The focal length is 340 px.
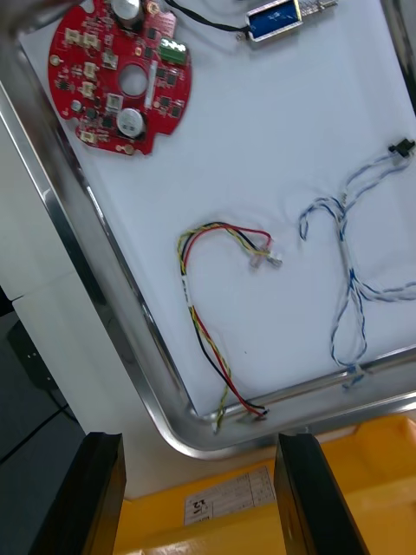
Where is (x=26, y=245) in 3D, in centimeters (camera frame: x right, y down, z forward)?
(-13.4, -2.4, 26.3)

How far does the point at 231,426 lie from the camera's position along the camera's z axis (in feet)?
0.85

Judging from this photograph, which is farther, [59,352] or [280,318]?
[59,352]

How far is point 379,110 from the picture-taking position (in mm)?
208

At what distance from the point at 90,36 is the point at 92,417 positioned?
0.28 m

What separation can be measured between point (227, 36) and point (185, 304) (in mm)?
177

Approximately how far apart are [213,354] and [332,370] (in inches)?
3.48

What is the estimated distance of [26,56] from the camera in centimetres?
22.6

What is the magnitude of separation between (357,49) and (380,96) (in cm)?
3.1

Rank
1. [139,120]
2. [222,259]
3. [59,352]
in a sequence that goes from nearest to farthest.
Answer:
[139,120] < [222,259] < [59,352]

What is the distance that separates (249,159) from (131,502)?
308 mm

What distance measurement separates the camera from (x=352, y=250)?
0.23 m

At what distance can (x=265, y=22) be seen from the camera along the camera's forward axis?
0.20 metres

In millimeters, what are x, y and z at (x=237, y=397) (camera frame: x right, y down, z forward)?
(28, 91, 259)

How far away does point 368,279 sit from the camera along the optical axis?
0.23 meters

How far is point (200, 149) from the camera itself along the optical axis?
0.744 feet

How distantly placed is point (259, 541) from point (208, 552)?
36 mm

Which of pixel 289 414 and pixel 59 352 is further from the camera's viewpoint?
pixel 59 352

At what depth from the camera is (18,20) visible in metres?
0.22

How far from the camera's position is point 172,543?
228 millimetres

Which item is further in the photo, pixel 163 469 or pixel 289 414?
pixel 163 469

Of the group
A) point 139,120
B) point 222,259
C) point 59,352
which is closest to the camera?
point 139,120

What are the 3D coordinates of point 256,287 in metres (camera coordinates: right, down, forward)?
(0.040, 0.007, 0.244)
